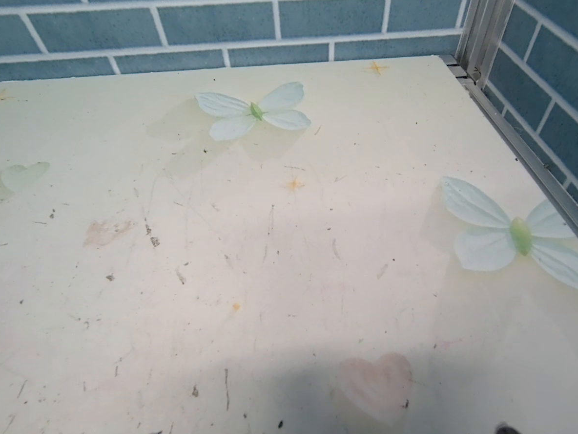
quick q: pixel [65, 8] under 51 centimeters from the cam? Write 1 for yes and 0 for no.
1
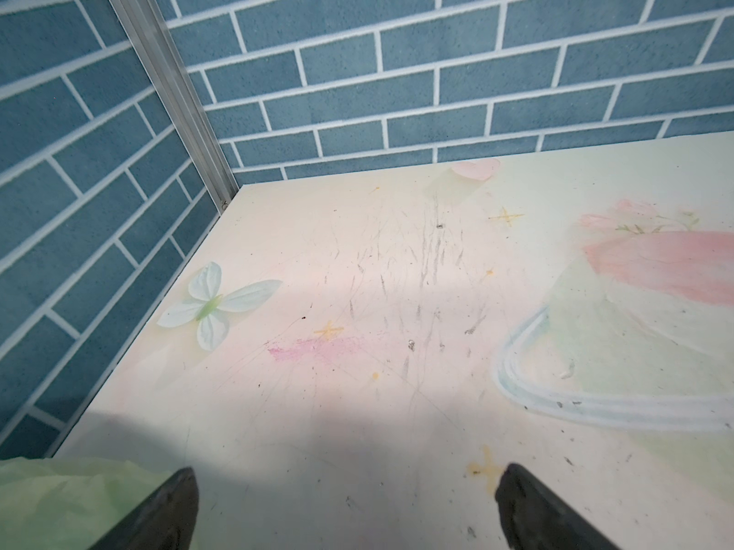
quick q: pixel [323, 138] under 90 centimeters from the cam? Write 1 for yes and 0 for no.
1
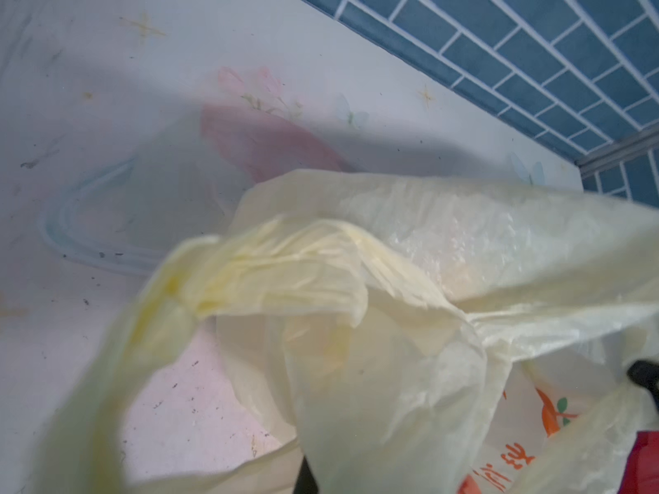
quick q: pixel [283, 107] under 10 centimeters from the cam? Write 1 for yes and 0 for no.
0
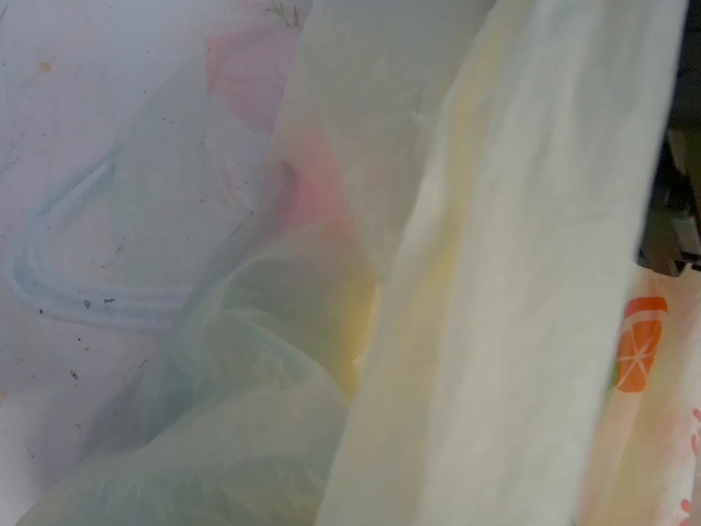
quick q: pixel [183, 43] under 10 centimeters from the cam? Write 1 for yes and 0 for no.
0
